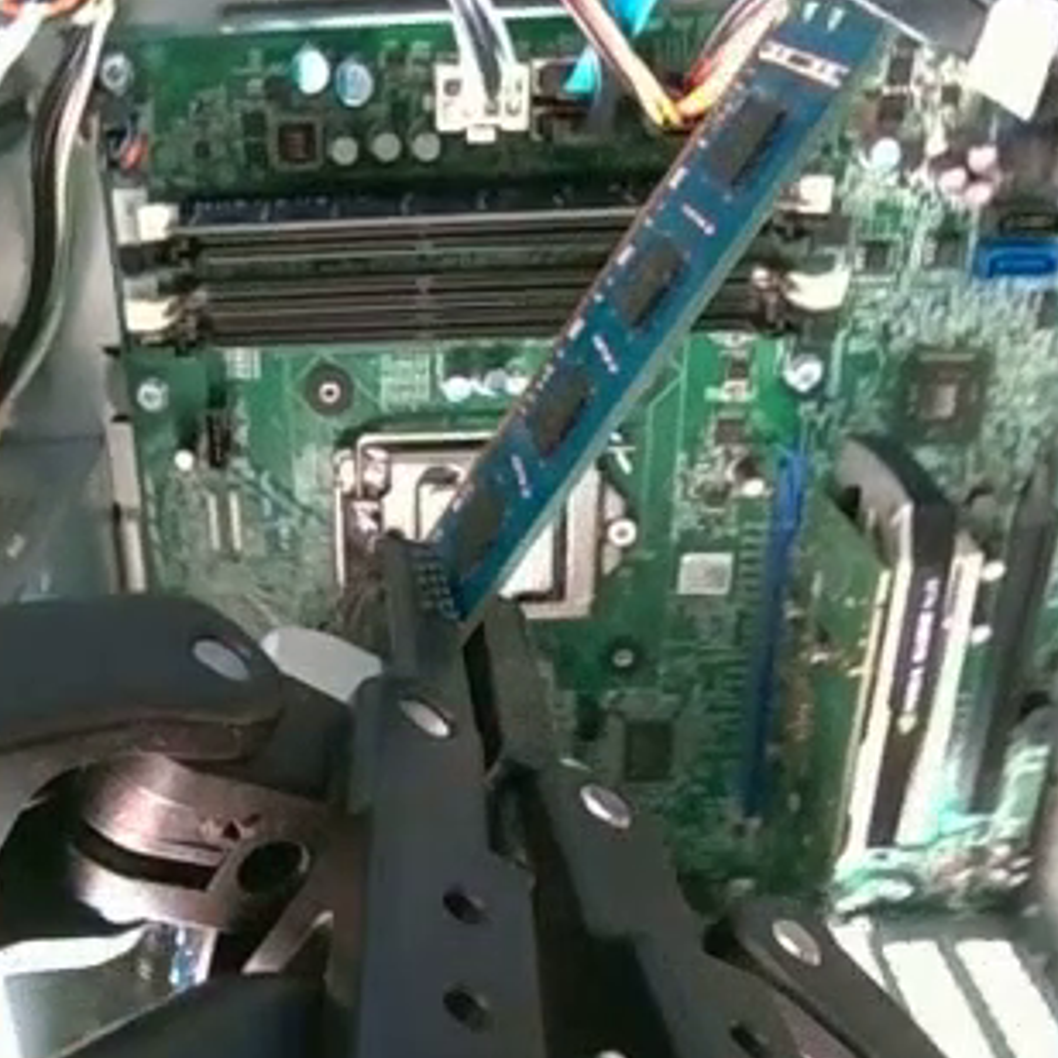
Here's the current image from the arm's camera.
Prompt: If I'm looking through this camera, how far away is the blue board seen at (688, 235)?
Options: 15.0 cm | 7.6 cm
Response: 15.0 cm

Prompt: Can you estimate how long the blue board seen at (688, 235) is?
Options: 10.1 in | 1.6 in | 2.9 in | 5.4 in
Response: 2.9 in

